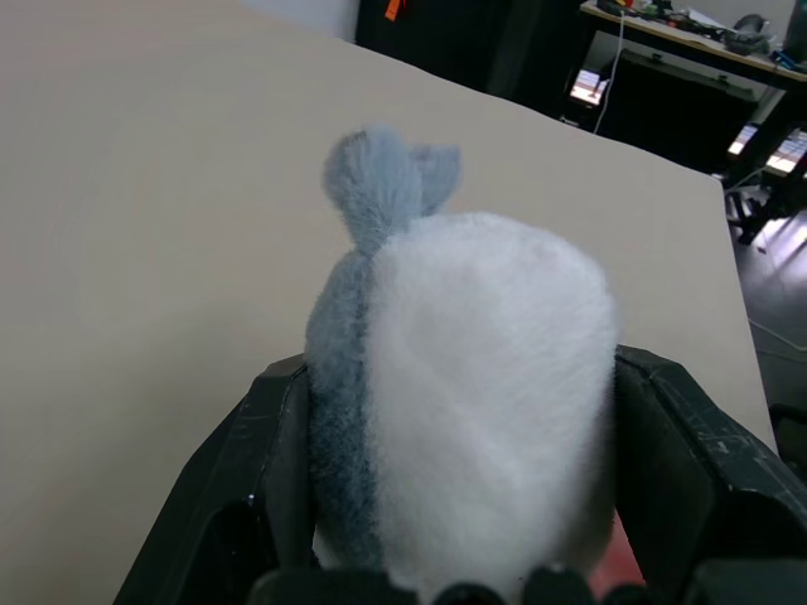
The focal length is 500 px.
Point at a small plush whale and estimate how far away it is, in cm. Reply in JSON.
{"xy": [463, 333], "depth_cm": 7.5}
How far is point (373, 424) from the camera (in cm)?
7.7
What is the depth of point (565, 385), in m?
0.08
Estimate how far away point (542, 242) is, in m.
0.09
